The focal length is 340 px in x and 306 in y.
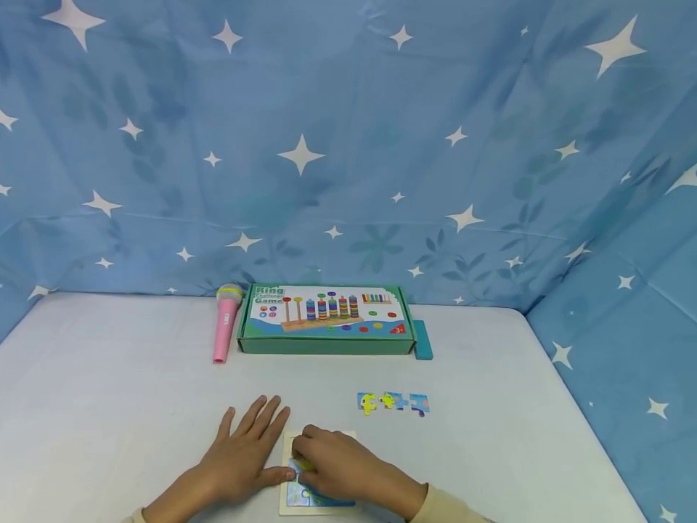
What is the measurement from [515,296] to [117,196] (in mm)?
777

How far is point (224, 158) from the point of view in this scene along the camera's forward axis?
0.46 m

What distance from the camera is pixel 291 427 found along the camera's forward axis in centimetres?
51.2

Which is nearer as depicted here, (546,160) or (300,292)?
(546,160)

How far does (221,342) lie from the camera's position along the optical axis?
600mm

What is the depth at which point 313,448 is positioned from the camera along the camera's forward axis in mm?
431

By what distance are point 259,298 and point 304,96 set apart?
40.5 cm

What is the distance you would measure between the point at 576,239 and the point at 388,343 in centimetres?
38.1

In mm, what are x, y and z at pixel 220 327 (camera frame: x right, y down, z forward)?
(-236, 135, 613)

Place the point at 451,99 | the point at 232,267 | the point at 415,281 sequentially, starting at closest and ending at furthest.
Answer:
the point at 451,99
the point at 232,267
the point at 415,281

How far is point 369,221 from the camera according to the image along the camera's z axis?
587 millimetres

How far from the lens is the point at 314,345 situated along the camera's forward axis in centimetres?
60.5

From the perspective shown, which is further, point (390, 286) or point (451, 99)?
point (390, 286)

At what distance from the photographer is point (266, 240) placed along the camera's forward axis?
0.62m

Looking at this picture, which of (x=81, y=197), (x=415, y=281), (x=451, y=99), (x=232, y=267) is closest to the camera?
(x=451, y=99)

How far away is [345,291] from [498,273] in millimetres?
300

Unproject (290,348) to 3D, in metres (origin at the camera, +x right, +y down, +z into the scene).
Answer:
(-0.103, 0.171, 0.596)

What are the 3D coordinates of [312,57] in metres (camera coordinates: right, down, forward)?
(-0.041, -0.253, 0.379)

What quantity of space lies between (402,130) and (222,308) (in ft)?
1.52

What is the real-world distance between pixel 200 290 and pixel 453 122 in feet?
1.88

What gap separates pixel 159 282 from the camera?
2.178 feet

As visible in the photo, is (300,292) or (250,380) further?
(300,292)

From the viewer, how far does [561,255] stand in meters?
0.64
